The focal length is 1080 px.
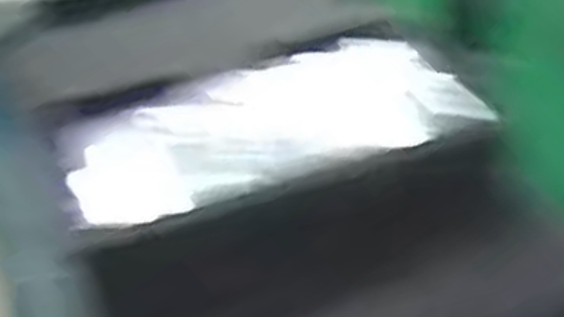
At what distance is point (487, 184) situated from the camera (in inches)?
27.68

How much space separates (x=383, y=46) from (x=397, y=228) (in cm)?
16.4

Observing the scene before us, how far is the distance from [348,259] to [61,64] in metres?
0.437

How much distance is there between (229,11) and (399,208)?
344 millimetres

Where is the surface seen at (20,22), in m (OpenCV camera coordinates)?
(-0.233, -0.122, 1.005)

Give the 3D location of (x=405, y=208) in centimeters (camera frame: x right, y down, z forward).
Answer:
(8.2, 3.3, 71.2)

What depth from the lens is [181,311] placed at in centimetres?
71.0

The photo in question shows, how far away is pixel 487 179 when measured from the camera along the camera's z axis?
0.702 m

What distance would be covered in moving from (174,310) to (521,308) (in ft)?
0.740

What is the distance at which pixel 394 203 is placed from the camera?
71.0 cm

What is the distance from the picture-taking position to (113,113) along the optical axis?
78.9 centimetres

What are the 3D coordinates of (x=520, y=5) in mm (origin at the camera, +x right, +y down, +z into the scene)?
(189, -122, 847)

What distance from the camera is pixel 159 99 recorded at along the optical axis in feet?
2.605

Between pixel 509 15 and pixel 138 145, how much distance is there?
11.72 inches

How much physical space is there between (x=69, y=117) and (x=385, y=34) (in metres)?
0.242

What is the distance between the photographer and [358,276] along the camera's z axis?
0.731 meters

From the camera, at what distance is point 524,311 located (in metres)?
0.640

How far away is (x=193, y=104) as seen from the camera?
791mm
